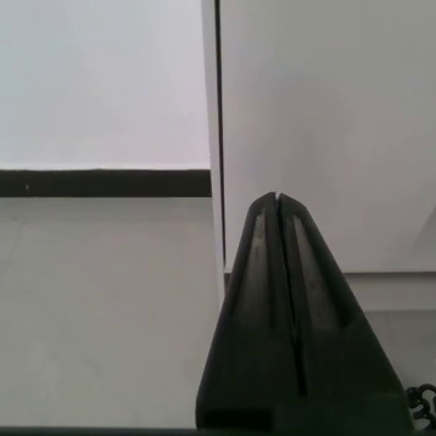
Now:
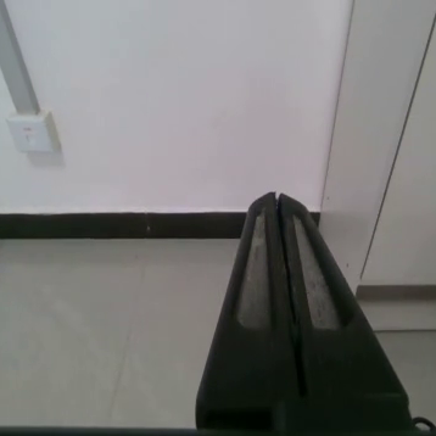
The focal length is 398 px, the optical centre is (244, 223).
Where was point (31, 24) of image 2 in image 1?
out of view
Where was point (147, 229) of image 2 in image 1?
[20, 187]
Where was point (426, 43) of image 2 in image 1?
out of view
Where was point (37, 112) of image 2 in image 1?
out of view
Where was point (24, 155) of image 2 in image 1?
out of view
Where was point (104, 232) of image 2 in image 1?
out of view
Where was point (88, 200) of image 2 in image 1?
out of view
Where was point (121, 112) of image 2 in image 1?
out of view
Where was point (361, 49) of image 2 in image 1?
out of view
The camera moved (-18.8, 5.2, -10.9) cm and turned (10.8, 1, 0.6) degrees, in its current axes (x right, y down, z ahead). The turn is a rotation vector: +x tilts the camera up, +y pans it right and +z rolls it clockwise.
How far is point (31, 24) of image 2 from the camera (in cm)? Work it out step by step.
Match in image 1: out of view, so can't triangulate
Depth ≈ 52.5 cm
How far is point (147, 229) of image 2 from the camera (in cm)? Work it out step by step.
Match in image 1: (20, 187)
Lens distortion: small
Corrected for the turn = (20, 187) rotated by (-10.8, -1, -0.6) degrees = (10, 265)
Shift in x = 10 - 147 = -137 px
Pixels from centre = 10 - 244 = -234 px
Depth = (focal length × move right - pixels from centre × move ahead) / shift = (398 × (-18.8) - (-234) × (-10.9)) / (-137) = (-7482.4 - 2550.6) / (-137) = -10033 / (-137) = 73.2 cm
